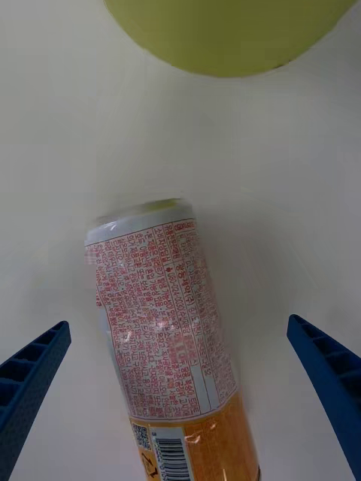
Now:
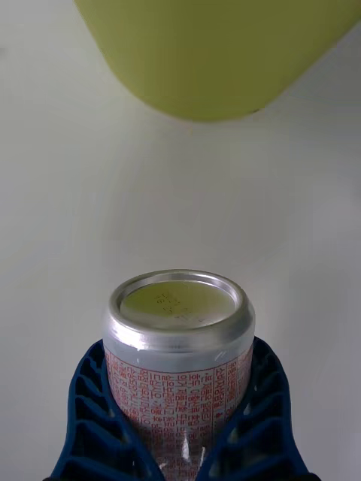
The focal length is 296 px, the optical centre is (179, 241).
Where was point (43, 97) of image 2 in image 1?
[25, 44]
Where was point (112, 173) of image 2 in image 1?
[106, 138]
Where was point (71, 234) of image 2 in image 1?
[54, 210]
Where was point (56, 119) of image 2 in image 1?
[41, 72]
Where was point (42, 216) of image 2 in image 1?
[19, 188]
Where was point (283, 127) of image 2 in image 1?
[315, 87]
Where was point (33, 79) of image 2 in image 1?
[13, 21]
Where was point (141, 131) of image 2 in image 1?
[143, 88]
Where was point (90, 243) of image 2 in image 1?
[77, 222]
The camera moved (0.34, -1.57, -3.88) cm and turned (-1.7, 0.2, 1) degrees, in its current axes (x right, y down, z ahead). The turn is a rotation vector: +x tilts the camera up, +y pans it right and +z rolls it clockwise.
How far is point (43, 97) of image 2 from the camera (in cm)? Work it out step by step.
Match in image 1: (25, 44)
Lens distortion: small
With the camera's turn undone = (25, 44) rotated by (1.7, -0.2, -1) degrees = (17, 33)
Parallax in y = 33 - 97 = -64 px
Pixels from centre = 33 - 241 = -208 px
Depth = (focal length * move down - pixels from centre * move ahead) / parallax = (296 * (-1.57) - (-208) * (-3.88)) / (-64) = (-464.72 - 807.04) / (-64) = -1271.76 / (-64) = 19.9 cm
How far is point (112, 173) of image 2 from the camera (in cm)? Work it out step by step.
Match in image 1: (106, 138)
Lens distortion: small
With the camera's turn undone = (106, 138) rotated by (1.7, -0.2, -1) degrees = (102, 129)
Parallax in y = 129 - 173 = -44 px
Pixels from centre = 129 - 241 = -112 px
Depth = (focal length * move down - pixels from centre * move ahead) / parallax = (296 * (-1.57) - (-112) * (-3.88)) / (-44) = (-464.72 - 434.56) / (-44) = -899.28 / (-44) = 20.4 cm
